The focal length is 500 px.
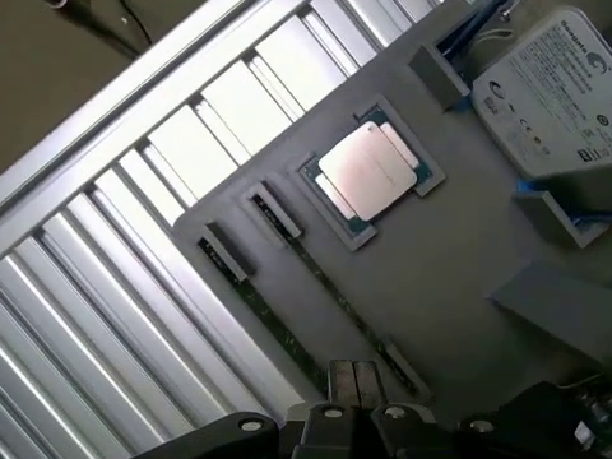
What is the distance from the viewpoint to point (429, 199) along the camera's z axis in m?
0.277

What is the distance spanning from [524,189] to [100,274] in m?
0.245

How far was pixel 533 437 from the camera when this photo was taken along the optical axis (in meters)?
0.098

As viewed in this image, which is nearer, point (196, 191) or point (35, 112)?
point (196, 191)

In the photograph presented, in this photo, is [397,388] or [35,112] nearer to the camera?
[397,388]

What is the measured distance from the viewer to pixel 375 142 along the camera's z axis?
0.860 feet

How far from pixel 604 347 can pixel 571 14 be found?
0.354 feet

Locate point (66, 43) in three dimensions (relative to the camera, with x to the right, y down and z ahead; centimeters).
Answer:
(-51.6, -40.1, 108.7)

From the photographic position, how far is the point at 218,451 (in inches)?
3.70

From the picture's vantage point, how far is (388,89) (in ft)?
0.902

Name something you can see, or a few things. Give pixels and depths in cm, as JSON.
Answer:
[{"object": "ram", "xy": [338, 293], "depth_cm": 28.0}, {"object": "grey parts holder", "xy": [468, 267], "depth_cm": 27.8}]

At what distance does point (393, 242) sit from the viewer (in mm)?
278

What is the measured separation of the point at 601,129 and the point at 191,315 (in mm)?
223

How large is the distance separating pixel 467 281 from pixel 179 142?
18.0 centimetres

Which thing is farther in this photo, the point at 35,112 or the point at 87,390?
the point at 35,112

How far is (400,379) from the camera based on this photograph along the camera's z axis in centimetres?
26.5

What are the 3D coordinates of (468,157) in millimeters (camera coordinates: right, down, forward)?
(90, -40, 275)

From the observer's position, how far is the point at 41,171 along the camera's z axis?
28.7cm
